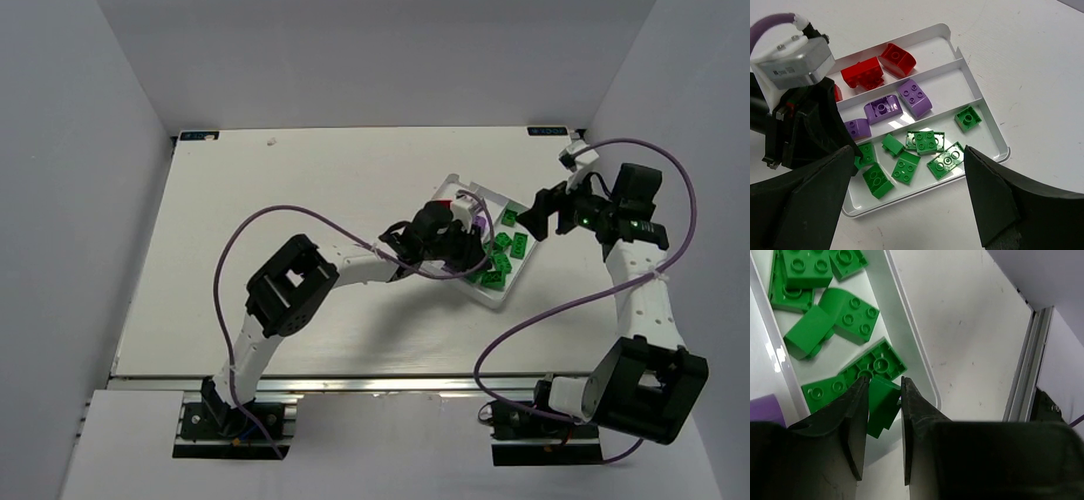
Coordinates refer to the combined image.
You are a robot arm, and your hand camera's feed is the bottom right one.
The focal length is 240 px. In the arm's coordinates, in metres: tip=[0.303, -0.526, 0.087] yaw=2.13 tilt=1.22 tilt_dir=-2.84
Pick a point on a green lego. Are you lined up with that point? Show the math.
Green lego: at (883, 411)
Going straight down, the gripper lands at: (885, 382)
Offset right in the picture ≈ 0.001 m
Offset up in the picture ≈ -0.017 m
Picture right, in the arm's axes = (cos(yaw), sin(yaw)) = (cos(2.13), sin(2.13)) = (-0.531, 0.848)
Picture up, in the arm's axes = (-sin(yaw), cos(yaw)) = (-0.848, -0.531)
Move = offset right * picture right + offset up * picture up = 0.001 * (-0.531, 0.848) + (-0.017) * (-0.848, -0.531) = (0.014, 0.010) m
Target = tip + move = (0.303, -0.526) + (0.014, 0.010) = (0.317, -0.516) m
Distance to move = sqrt(0.014^2 + 0.010^2) = 0.017 m
Lined up (within 0.02 m)? 0.017 < 0.02, so yes
